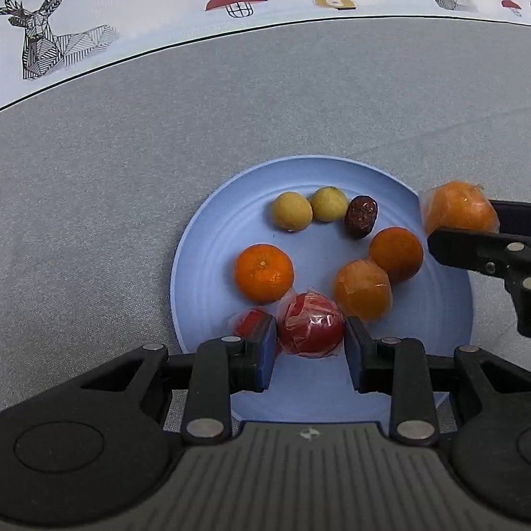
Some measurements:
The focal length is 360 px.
Does the dark red date surpass 1 centimetre in width?

Yes.

Which is farther out, the red plastic-wrapped fruit or the grey cloth? Reply in plain English.

The grey cloth sits farther back.

Report the point-to-point distance between the dark red date at [360, 216] and the grey cloth at [82, 204]. Reply in plain English.

Estimated: 21.4 centimetres.

Estimate the distance from the camera to the light blue plate. Reply in plain English.

It's roughly 22.7 centimetres from the lens.

What is the real-world size of the dark red date at its longest? Reply in plain English.

It's 3.2 centimetres long.

